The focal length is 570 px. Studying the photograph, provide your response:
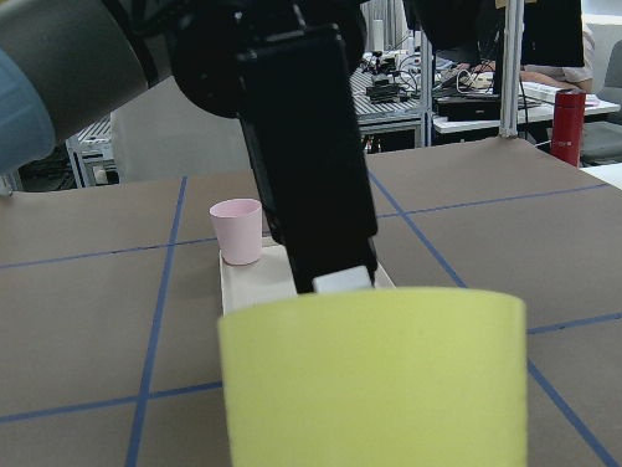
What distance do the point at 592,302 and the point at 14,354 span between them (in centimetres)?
70.4

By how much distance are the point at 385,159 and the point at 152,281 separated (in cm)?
66.8

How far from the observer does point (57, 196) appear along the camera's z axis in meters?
1.278

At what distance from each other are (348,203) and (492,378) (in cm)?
14.6

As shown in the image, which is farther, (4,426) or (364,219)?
(4,426)

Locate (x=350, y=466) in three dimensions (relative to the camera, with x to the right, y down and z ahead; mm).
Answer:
(7, 39, 94)

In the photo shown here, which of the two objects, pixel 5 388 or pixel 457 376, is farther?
pixel 5 388

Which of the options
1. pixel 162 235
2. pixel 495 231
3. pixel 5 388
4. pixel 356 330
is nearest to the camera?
pixel 356 330

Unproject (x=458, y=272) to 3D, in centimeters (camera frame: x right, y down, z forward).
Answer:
(20.5, 5.4, 78.8)

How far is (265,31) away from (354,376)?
174 millimetres

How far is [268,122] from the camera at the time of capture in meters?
0.222

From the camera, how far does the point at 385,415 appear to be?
9.3cm

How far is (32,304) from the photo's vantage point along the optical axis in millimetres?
821

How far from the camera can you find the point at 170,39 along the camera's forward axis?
248mm

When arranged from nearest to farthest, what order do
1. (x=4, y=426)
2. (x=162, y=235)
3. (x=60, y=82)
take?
(x=60, y=82), (x=4, y=426), (x=162, y=235)

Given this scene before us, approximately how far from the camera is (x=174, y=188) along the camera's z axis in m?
1.261

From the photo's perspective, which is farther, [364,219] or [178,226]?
[178,226]

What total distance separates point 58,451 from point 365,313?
543mm

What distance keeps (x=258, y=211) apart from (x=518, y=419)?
2.463ft

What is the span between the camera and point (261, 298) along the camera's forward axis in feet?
2.520

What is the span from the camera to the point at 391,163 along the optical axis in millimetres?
1301

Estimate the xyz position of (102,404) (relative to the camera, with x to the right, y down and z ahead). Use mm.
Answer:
(-215, 177, 600)

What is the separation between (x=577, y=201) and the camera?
987 millimetres
